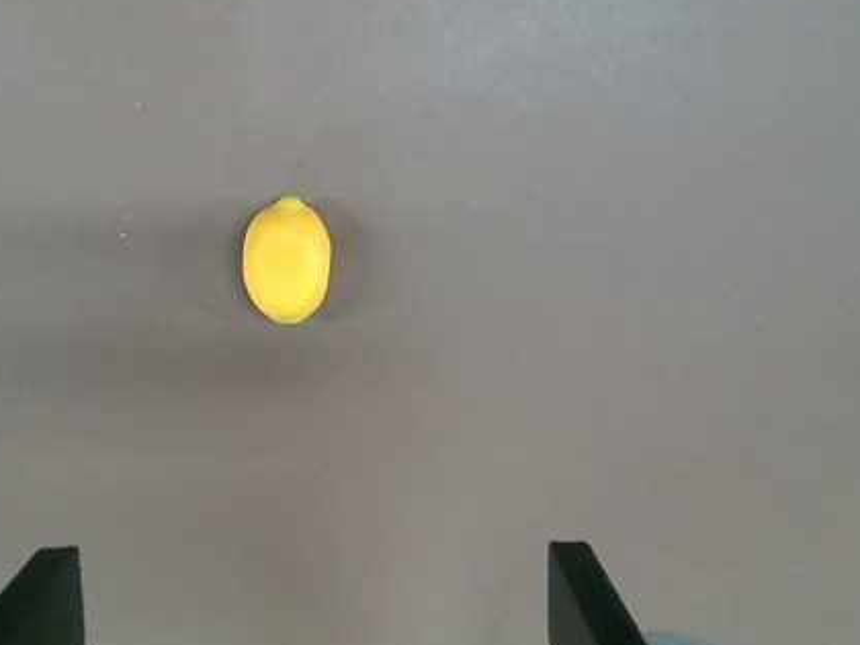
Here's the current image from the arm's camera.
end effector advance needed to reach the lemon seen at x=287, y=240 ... 38.4 centimeters
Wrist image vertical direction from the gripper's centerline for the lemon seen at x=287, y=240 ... up
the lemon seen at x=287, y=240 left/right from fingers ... 4.0 centimeters left
